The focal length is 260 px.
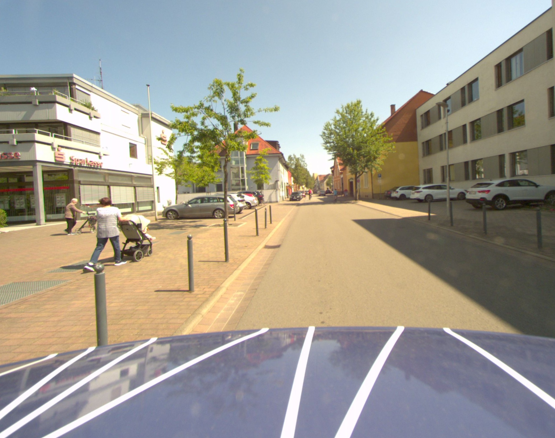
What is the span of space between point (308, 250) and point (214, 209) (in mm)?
10402

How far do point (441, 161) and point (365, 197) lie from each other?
11990 millimetres

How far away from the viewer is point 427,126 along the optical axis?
27.2 m

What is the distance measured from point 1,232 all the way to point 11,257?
8069 millimetres

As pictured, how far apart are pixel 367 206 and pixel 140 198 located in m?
19.5

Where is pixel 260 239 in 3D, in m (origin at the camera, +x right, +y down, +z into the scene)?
(-0.56, 0.72, 9.86)

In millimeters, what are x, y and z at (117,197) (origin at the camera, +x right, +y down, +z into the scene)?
(-11833, -1699, 21642)

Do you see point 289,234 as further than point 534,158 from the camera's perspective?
No

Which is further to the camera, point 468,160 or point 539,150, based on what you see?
point 468,160

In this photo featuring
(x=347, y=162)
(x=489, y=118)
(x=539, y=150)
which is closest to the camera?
(x=539, y=150)

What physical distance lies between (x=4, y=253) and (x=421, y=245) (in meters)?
12.7

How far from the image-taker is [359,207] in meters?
21.2

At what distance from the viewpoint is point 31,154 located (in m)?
15.4

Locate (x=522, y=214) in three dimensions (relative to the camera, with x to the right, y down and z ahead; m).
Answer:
(11.13, -0.18, 10.59)

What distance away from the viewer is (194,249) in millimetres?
8567

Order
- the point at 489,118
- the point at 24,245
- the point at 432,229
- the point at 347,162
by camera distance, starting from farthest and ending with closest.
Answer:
the point at 347,162 > the point at 489,118 > the point at 24,245 > the point at 432,229

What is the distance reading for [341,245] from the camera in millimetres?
7773

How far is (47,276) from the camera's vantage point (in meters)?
6.50

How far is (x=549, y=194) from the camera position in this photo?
37.2 ft

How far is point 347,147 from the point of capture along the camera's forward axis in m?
28.5

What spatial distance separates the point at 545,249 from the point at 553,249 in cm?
20

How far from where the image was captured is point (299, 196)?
40938 mm

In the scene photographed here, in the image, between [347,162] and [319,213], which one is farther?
[347,162]
